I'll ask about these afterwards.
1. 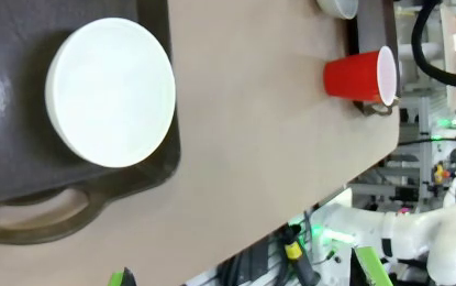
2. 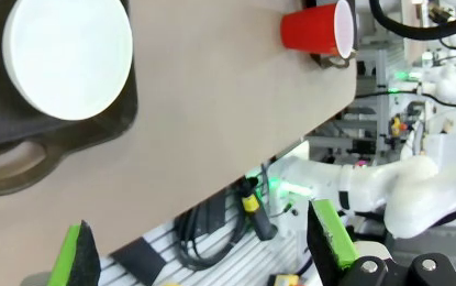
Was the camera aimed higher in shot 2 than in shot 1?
No
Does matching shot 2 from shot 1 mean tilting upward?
No
